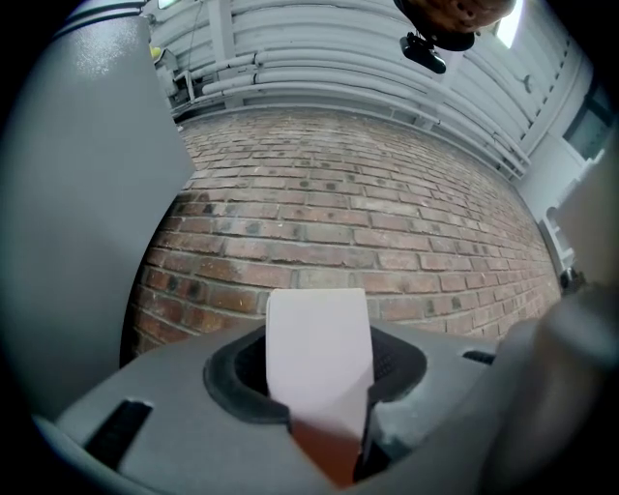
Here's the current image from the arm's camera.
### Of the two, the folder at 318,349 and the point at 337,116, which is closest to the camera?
folder at 318,349

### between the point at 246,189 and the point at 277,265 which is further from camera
point at 246,189

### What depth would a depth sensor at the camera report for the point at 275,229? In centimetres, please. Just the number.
35.1

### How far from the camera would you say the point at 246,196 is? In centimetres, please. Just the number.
40.1

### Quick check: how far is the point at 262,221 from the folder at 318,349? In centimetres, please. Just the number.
33.4

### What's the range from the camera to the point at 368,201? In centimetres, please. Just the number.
41.2

